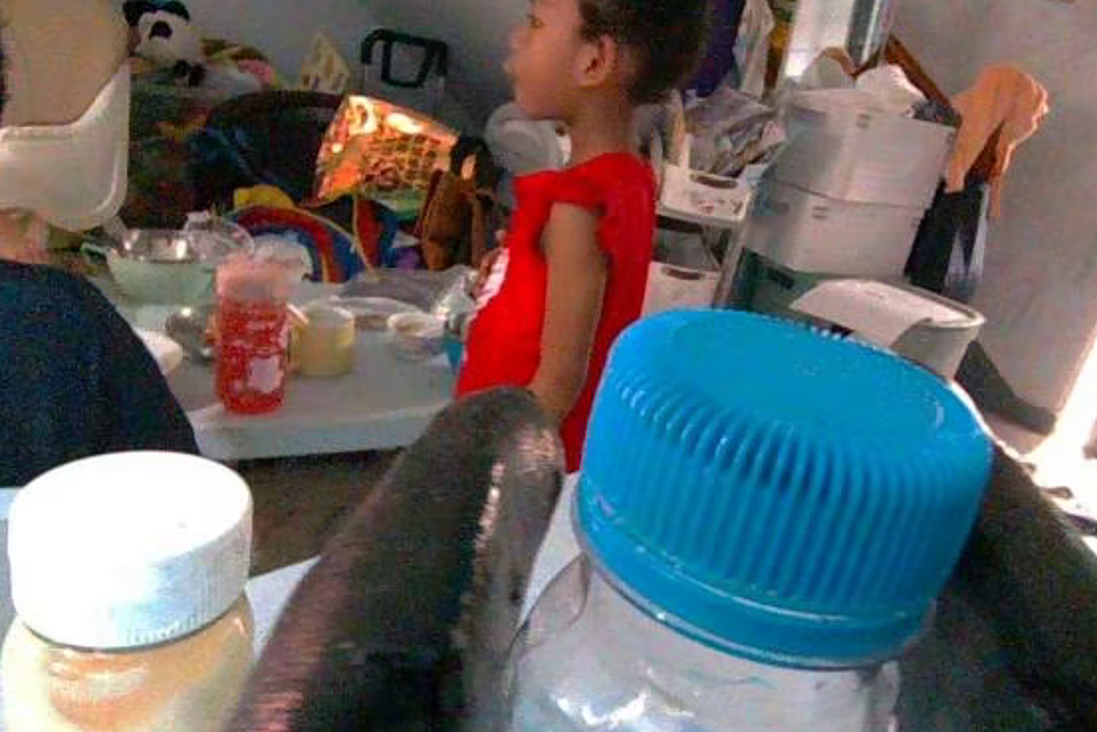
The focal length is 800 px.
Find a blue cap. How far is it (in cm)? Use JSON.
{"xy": [784, 475], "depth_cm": 5.7}
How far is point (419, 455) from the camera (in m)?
0.07
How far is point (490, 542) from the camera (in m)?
0.07
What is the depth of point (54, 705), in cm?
14.1
